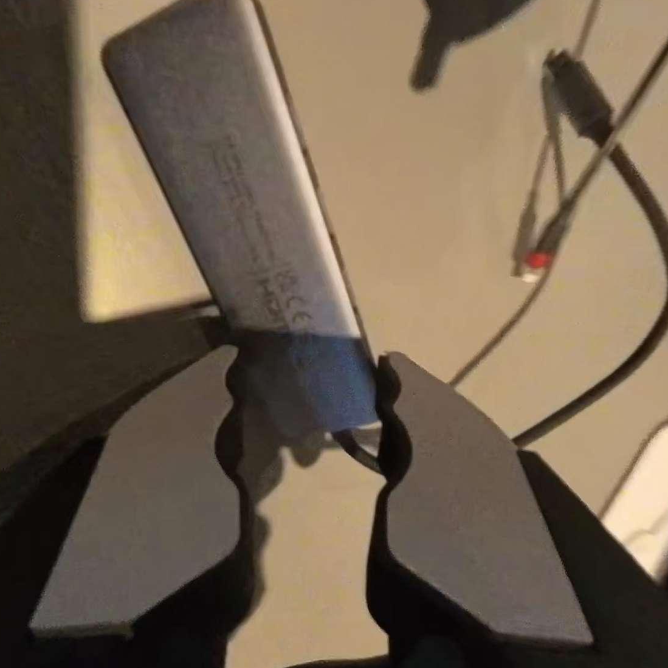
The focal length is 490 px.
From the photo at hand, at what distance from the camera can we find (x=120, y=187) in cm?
11.9

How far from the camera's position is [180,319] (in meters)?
0.13

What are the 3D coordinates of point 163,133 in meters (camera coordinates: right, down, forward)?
(-0.038, -0.044, 0.112)

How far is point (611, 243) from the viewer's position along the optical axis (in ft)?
0.81

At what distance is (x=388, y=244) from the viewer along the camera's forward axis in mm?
170

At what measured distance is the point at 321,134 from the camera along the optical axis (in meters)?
0.15

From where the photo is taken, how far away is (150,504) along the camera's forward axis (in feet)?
0.24

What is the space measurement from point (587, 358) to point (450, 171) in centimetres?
14.3

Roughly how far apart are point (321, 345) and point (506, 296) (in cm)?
11.1

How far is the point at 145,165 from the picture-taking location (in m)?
0.12

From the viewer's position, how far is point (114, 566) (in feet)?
0.21

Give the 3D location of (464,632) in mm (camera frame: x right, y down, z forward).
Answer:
(17, 38, 60)

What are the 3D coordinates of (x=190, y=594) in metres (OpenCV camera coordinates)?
(-0.019, 0.035, 0.062)

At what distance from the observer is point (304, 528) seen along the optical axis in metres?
0.18

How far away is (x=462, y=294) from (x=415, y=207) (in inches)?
1.69
